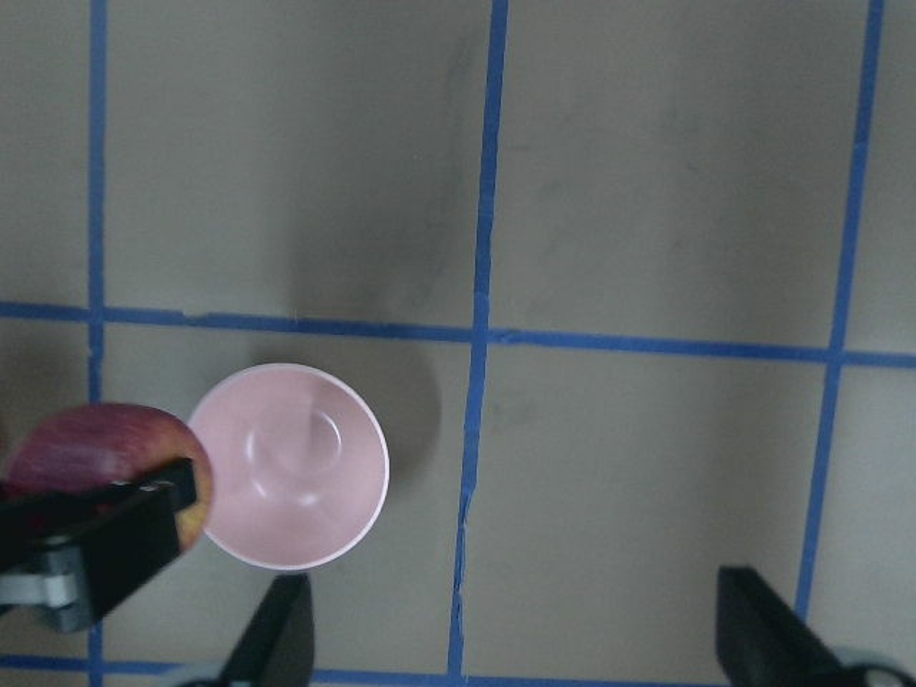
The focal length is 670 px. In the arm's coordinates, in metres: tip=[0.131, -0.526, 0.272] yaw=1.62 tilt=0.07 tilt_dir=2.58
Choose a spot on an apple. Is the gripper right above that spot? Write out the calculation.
Apple: pixel (75, 461)
Where the gripper would land: (466, 416)
Gap right in the image ≈ -0.177 m
Gap up in the image ≈ 0.005 m, ignoring height (the point only appears below the landing spot because of the viewpoint)
Image right, in the arm's axes = (cos(yaw), sin(yaw)) = (cos(1.62), sin(1.62)) = (-0.049, 0.999)
Image up, in the arm's axes = (-sin(yaw), cos(yaw)) = (-0.999, -0.049)
Move = gap right · image right + gap up · image up = -0.177 · (-0.049, 0.999) + 0.005 · (-0.999, -0.049) = (0.004, -0.177) m
Goal = tip + move = (0.131, -0.526) + (0.004, -0.177) = (0.135, -0.703) m
Length of the move = √(0.004² + (-0.177)²) = 0.177 m
Lined up (within 0.02 m)? 0.177 ≥ 0.02, so no
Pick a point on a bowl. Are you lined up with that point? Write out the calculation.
Bowl: pixel (294, 442)
Where the gripper would land: (466, 416)
Gap right in the image ≈ -0.112 m
Gap up in the image ≈ -0.016 m
Image right, in the arm's axes = (cos(yaw), sin(yaw)) = (cos(1.62), sin(1.62)) = (-0.049, 0.999)
Image up, in the arm's axes = (-sin(yaw), cos(yaw)) = (-0.999, -0.049)
Move = gap right · image right + gap up · image up = -0.112 · (-0.049, 0.999) + (-0.016) · (-0.999, -0.049) = (0.021, -0.111) m
Goal = tip + move = (0.131, -0.526) + (0.021, -0.111) = (0.152, -0.637) m
Length of the move = √(0.021² + (-0.111)²) = 0.113 m
Lined up (within 0.02 m)? 0.113 ≥ 0.02, so no
